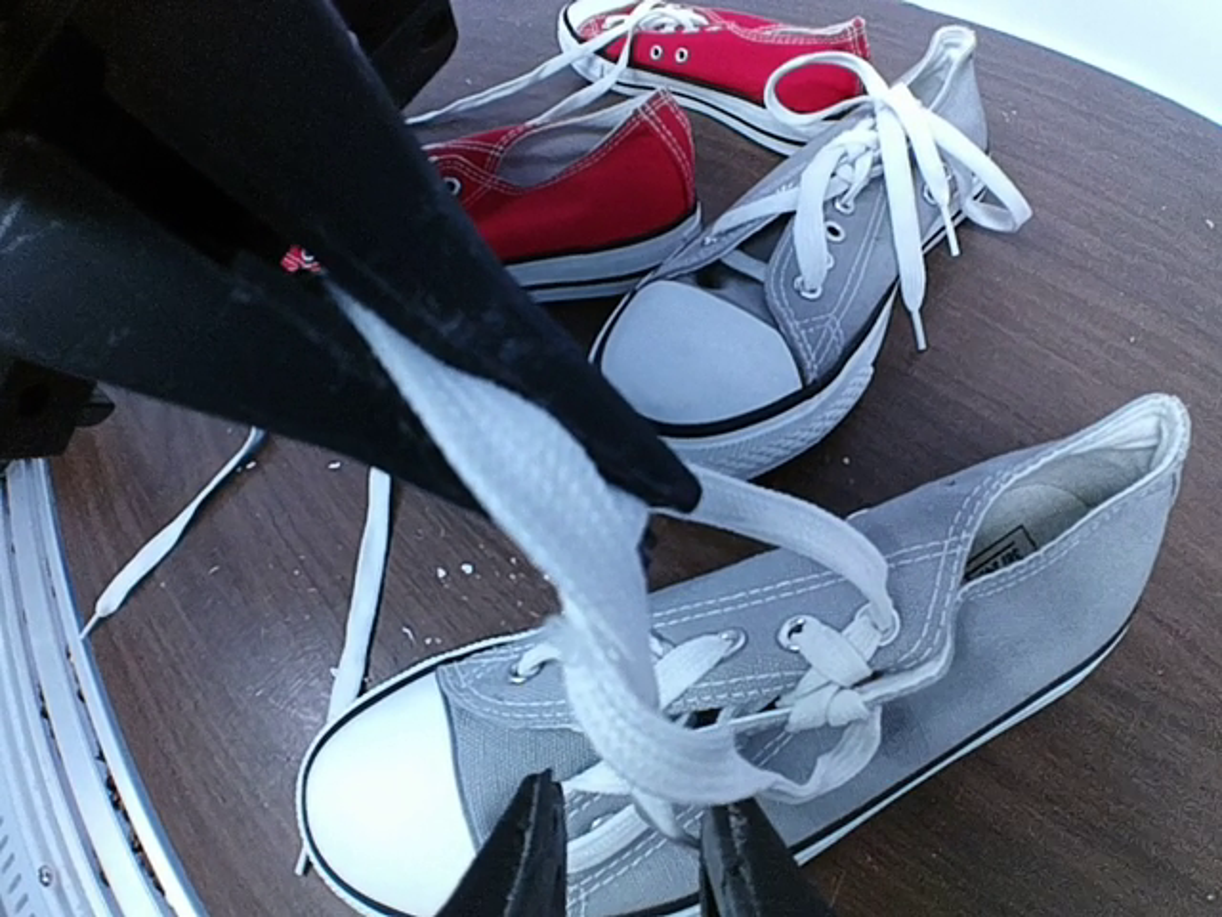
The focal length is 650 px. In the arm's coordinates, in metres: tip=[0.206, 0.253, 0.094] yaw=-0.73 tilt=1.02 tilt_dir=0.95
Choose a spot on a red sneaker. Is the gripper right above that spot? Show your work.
Red sneaker: pixel (715, 58)
Spot straight below the gripper: (659, 811)
Gap right in the picture ≈ 0.046 m
Gap up in the picture ≈ 0.334 m
Picture right, in the arm's axes = (cos(yaw), sin(yaw)) = (cos(-0.73), sin(-0.73)) = (0.745, -0.667)
Picture up, in the arm's axes = (-sin(yaw), cos(yaw)) = (0.667, 0.745)
Move = gap right × picture right + gap up × picture up = 0.046 × (0.745, -0.667) + 0.334 × (0.667, 0.745) = (0.257, 0.218) m
Target = tip + move = (0.206, 0.253) + (0.257, 0.218) = (0.463, 0.471) m
Length of the move = √(0.257² + 0.218²) = 0.337 m
Lined up (within 0.02 m)? 0.337 ≥ 0.02, so no
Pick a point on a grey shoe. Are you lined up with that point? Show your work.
Grey shoe: pixel (745, 348)
Spot straight below the gripper: (659, 811)
Gap right in the picture ≈ 0.030 m
Gap up in the picture ≈ 0.126 m
Picture right, in the arm's axes = (cos(yaw), sin(yaw)) = (cos(-0.73), sin(-0.73)) = (0.745, -0.667)
Picture up, in the arm's axes = (-sin(yaw), cos(yaw)) = (0.667, 0.745)
Move = gap right × picture right + gap up × picture up = 0.030 × (0.745, -0.667) + 0.126 × (0.667, 0.745) = (0.106, 0.074) m
Target = tip + move = (0.206, 0.253) + (0.106, 0.074) = (0.312, 0.327) m
Length of the move = √(0.106² + 0.074²) = 0.129 m
Lined up (within 0.02 m)? 0.129 ≥ 0.02, so no
